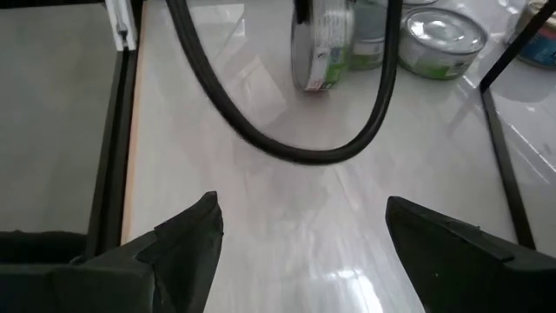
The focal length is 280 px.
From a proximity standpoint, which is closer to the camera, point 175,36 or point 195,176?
point 195,176

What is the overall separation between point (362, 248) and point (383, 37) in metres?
0.21

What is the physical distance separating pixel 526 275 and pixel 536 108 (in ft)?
1.05

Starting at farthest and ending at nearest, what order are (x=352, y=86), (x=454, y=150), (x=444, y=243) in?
(x=352, y=86) → (x=454, y=150) → (x=444, y=243)

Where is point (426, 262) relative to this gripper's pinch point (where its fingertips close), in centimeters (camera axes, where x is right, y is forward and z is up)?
(3.2, -2.8, -1.2)

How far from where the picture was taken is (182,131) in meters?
0.25

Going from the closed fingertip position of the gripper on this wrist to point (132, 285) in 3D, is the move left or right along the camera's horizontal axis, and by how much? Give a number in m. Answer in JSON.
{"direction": "left", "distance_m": 0.039}

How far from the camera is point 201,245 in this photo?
0.274 ft

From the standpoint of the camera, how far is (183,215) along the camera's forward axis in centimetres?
8.6

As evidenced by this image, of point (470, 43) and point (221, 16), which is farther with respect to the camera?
point (221, 16)

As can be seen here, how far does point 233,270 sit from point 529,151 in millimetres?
272

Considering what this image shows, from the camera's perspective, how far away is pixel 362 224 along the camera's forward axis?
0.20m

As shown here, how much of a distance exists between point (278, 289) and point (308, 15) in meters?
0.20

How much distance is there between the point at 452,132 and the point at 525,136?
68 mm

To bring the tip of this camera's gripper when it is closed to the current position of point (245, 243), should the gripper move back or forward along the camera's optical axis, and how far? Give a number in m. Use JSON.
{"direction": "forward", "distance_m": 0.083}

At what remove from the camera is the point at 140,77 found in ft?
0.93

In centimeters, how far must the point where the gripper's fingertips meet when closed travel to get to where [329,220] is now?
10.2

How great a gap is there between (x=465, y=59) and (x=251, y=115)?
220 mm

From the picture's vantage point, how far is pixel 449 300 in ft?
0.24

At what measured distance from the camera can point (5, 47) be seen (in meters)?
0.97

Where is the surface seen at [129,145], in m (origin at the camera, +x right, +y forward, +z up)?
(-0.128, 0.235, 0.010)

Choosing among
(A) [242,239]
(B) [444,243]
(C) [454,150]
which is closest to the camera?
(B) [444,243]

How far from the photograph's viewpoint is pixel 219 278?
0.18 meters

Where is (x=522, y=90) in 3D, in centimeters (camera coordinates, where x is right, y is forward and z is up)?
(25.5, 29.5, 7.1)

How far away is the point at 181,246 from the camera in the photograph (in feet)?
0.23

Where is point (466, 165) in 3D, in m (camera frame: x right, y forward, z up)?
(0.156, 0.237, -0.007)

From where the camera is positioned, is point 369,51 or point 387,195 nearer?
point 387,195
